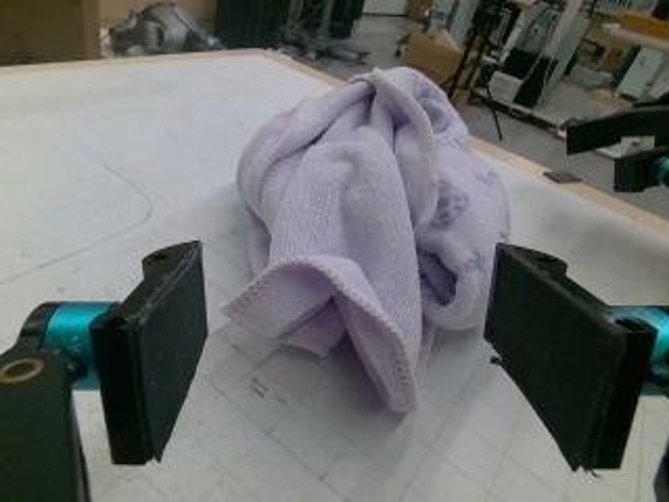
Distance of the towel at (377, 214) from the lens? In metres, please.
From where the picture was taken, the towel at (377, 214) is about 0.189 metres away.
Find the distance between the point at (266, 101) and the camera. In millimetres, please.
The camera is separated from the point at (266, 101) by 443 millimetres.
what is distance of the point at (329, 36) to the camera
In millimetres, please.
Along the camera's viewing axis, the point at (329, 36) is 3511 millimetres out.
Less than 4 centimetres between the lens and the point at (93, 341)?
No.
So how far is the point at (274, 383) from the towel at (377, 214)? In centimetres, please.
The straight-line distance between the point at (274, 383) and the towel at (377, 214) is 8.0 centimetres.
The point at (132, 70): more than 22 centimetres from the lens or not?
Yes.
